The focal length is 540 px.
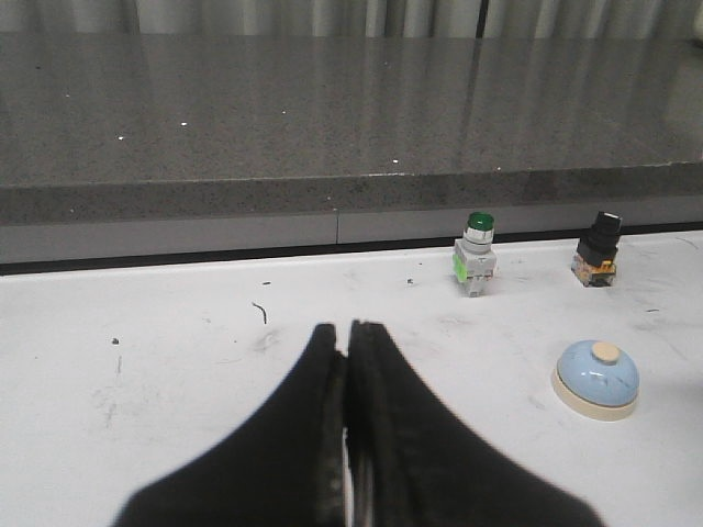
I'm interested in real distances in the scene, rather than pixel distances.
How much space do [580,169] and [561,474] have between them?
12.49 inches

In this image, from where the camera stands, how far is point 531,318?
501 mm

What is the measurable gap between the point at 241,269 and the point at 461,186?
0.781 feet

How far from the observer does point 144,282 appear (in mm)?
519

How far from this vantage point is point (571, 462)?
1.230 feet

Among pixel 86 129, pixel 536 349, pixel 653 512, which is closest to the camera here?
pixel 653 512

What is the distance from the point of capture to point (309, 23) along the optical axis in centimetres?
101.3

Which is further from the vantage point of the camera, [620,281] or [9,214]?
[620,281]

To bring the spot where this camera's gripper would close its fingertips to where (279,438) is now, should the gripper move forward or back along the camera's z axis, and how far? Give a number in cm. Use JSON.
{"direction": "back", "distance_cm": 4.2}

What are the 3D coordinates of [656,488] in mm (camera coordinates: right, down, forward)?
(202, 163, 362)

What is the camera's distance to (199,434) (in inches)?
14.94

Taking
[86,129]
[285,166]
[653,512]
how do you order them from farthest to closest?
[86,129], [285,166], [653,512]

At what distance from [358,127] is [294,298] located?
23.2cm

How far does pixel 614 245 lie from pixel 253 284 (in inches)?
13.74

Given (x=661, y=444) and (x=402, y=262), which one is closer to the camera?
(x=661, y=444)

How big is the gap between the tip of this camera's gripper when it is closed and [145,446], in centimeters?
30.8

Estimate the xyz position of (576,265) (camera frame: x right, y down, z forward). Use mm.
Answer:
(229, 24, 557)

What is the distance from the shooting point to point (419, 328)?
48.2cm

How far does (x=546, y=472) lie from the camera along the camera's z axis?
1.205ft

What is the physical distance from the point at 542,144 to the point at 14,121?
582 millimetres

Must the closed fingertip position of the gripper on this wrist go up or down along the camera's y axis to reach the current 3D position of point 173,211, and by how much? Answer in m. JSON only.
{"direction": "up", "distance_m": 0.061}

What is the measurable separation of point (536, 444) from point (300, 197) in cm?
29.6

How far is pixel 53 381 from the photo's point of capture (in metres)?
0.413

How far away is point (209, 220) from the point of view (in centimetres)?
52.9

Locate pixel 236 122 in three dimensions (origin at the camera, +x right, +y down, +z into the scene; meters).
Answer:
(-0.134, -0.138, 0.628)

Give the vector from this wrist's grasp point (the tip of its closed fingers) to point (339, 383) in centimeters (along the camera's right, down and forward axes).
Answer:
(-0.2, -0.5, -0.8)

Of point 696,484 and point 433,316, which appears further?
point 433,316
